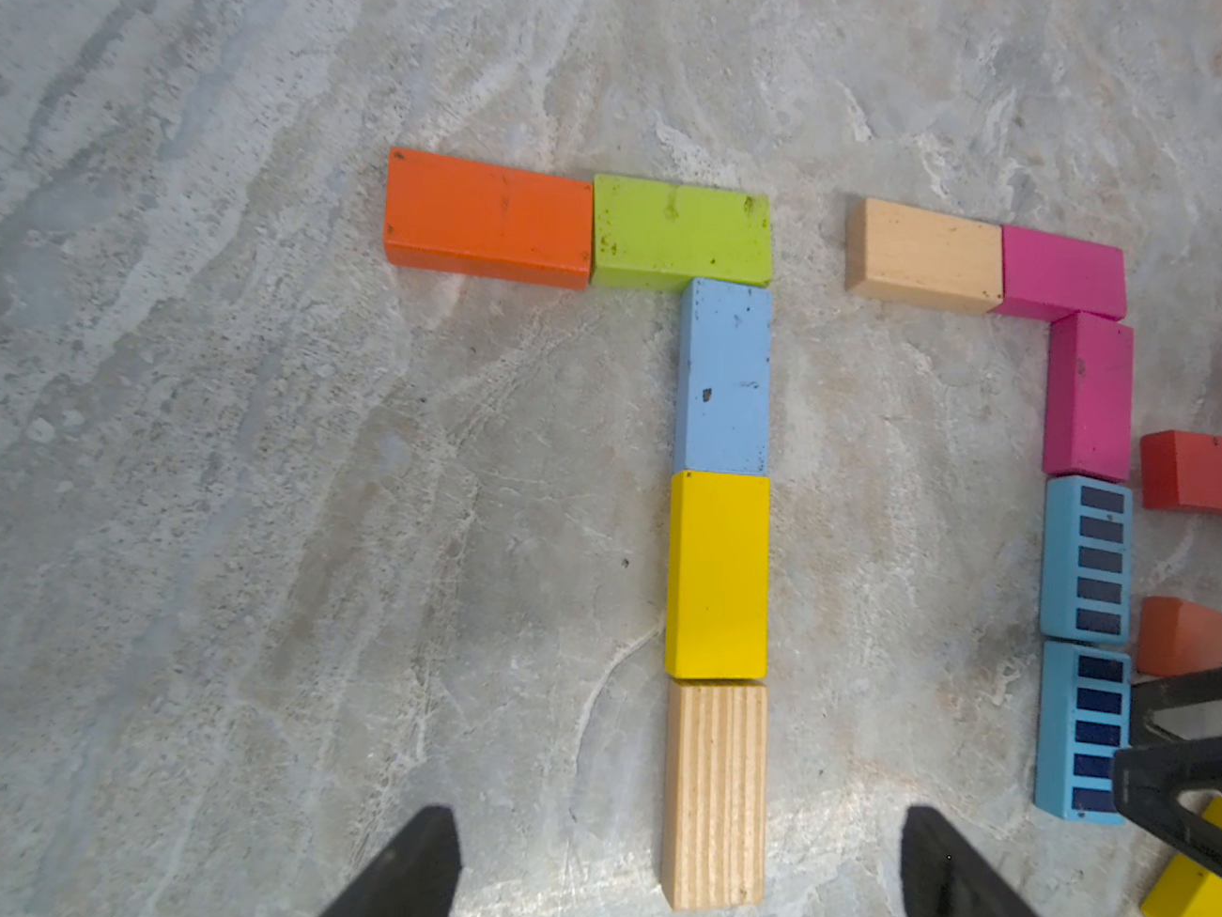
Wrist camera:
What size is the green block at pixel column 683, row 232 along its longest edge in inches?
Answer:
2.4
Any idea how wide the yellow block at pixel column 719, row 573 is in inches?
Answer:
1.3
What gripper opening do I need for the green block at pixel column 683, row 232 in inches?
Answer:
1.3
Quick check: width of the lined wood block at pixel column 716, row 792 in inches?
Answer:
1.2
